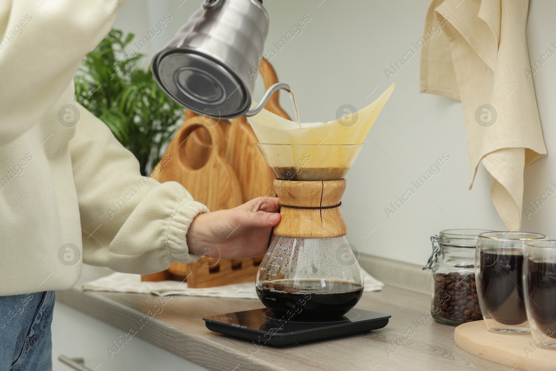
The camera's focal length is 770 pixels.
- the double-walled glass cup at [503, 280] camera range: 87.5cm
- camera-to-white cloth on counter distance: 119.2cm
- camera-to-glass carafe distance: 90.0cm
